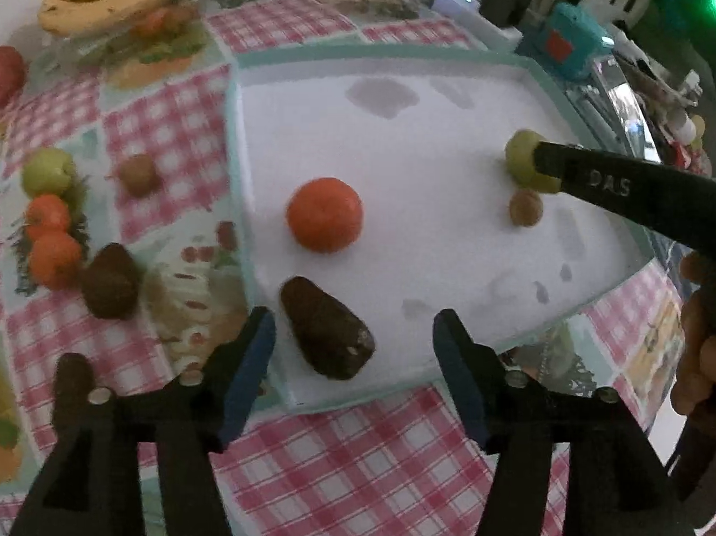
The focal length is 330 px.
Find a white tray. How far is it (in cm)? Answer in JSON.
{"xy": [439, 242], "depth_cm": 19.6}
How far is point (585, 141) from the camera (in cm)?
24.8
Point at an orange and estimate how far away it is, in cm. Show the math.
Position in the image: (324, 213)
Edge pixels: (292, 232), (360, 198)
Size in pixels = √((360 − 292)² + (232 − 198)²) = 76 px
Actual size ≈ 3.8 cm
Distance from the camera = focal length × actual size ÷ size in pixels = 330 × 3.8 ÷ 76 = 16.5 cm
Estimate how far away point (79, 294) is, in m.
0.151
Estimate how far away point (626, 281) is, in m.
0.204
